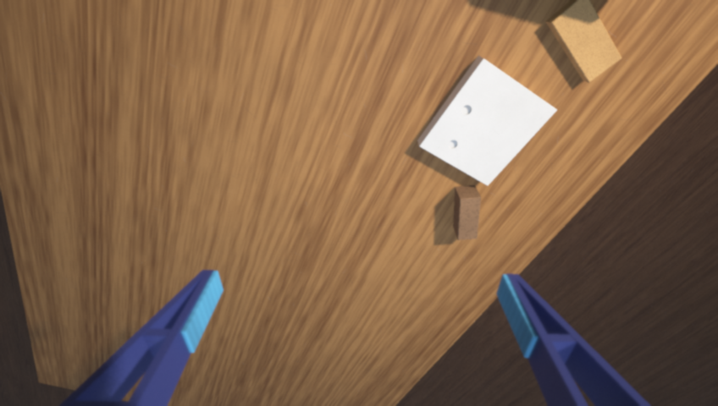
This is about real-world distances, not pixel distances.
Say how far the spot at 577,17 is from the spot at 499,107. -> 10.7 centimeters
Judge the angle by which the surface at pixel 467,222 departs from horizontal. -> 0°
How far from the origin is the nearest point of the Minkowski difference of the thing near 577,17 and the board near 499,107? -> 4.0 centimeters
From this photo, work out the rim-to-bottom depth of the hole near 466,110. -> 0.4 centimeters
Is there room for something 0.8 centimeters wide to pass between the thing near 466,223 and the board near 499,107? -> Yes
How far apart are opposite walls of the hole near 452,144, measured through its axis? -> 1.2 centimeters
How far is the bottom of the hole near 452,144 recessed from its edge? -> 0.4 centimeters
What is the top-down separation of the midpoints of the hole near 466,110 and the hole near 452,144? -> 4.3 centimeters
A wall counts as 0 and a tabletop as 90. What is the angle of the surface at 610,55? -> 90°
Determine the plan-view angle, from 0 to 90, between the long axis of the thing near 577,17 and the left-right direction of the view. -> 45°
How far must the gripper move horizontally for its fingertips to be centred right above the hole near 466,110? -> 12.1 centimeters
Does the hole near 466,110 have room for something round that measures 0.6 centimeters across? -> Yes
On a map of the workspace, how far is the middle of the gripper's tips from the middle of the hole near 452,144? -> 13.4 centimeters
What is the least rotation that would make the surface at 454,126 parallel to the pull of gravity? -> 90°
